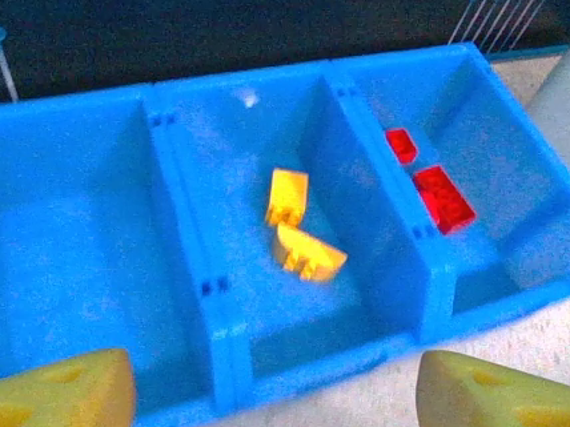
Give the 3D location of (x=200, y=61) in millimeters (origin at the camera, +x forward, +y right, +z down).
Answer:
(532, -88, -159)

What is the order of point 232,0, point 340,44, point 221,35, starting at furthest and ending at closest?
point 340,44 → point 221,35 → point 232,0

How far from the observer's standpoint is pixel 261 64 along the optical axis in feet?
1.858

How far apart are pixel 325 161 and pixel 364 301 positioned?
12.6 centimetres

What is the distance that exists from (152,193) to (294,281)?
14.2cm

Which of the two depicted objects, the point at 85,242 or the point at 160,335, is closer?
the point at 160,335

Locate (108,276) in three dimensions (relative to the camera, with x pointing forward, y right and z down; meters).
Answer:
(0.421, -0.144, 0.051)

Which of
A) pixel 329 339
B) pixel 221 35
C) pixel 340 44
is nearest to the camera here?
pixel 329 339

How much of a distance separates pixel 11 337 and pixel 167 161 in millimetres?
179

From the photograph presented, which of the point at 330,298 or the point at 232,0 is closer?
the point at 330,298

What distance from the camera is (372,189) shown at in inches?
15.78

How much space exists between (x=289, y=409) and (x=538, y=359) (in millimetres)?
226

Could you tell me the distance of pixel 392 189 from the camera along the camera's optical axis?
383 mm

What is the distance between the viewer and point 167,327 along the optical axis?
40.9 centimetres

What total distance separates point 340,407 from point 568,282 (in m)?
0.214

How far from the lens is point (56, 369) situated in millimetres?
81

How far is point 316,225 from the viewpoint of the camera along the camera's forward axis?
1.575 feet

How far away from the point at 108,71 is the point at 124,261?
199 mm

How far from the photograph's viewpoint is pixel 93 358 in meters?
0.084

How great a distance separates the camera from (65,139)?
15.33 inches

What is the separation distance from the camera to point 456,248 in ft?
1.633

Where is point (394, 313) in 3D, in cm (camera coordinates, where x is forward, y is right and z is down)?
(40.9, 8.5, 7.7)

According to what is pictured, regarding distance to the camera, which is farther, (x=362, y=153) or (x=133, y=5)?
(x=133, y=5)
